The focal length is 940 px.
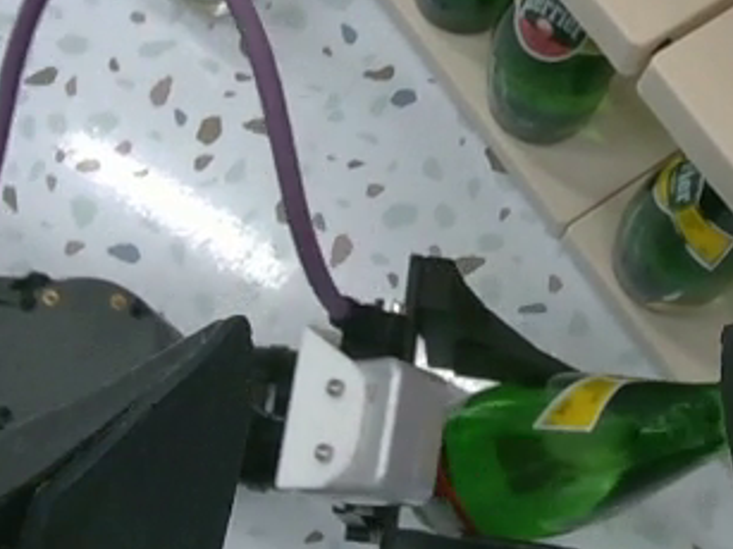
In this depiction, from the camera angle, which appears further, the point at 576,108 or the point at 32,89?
the point at 32,89

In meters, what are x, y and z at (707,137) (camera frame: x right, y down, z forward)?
(0.120, -0.048, 0.316)

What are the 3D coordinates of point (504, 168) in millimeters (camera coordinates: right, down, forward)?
(84, -65, 565)

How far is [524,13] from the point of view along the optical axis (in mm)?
436

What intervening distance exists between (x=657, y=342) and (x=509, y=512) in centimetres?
17.3

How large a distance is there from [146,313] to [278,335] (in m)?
0.229

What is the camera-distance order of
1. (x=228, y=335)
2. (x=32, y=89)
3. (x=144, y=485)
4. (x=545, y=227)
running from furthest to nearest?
(x=32, y=89), (x=545, y=227), (x=228, y=335), (x=144, y=485)

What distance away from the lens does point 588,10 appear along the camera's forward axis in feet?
1.117

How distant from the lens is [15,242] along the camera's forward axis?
1.889ft

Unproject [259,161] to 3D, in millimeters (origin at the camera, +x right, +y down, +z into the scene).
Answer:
(-64, -69, 578)

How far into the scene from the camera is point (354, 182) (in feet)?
1.870

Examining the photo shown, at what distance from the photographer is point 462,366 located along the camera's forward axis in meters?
0.415

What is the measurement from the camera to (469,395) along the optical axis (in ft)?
1.327

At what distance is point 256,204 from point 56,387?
0.272m

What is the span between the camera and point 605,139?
1.763ft

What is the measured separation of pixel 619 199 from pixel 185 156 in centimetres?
26.1

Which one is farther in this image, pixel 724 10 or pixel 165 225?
pixel 165 225

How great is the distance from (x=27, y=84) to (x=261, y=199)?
0.165 metres

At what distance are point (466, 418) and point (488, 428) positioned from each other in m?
0.012

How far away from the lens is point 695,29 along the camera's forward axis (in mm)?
327

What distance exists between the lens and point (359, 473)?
0.283 m

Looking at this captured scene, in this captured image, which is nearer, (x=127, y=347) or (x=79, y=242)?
(x=127, y=347)

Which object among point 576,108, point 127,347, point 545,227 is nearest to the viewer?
point 127,347
